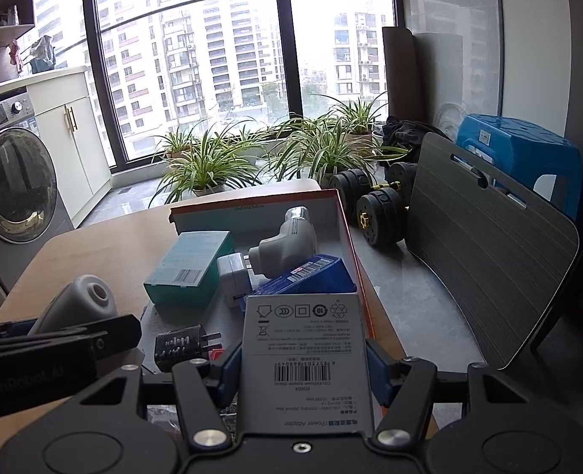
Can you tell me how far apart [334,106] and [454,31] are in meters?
0.892

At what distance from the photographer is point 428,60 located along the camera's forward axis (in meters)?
1.403

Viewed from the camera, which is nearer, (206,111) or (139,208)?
(139,208)

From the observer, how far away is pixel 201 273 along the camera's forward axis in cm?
30.1

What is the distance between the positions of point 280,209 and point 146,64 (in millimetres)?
1813

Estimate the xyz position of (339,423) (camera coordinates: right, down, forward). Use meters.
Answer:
(0.017, 0.065, 0.096)

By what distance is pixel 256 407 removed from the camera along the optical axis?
0.102 meters

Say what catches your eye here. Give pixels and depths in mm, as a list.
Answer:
- white carton (307, 355): 119 mm

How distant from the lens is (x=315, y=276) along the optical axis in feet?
0.764

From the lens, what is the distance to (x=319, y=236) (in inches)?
15.22

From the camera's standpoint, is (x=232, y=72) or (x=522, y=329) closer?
(x=522, y=329)

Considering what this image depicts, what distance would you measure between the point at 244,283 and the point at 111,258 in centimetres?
26.5

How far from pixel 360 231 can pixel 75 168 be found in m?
1.511

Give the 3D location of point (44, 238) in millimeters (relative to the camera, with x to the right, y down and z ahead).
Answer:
(-1086, -28, 1072)

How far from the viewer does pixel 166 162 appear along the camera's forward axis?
184.8 cm

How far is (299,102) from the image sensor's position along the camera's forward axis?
5.929 ft

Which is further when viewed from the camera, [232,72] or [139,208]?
[232,72]

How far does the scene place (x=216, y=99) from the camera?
1.769 meters
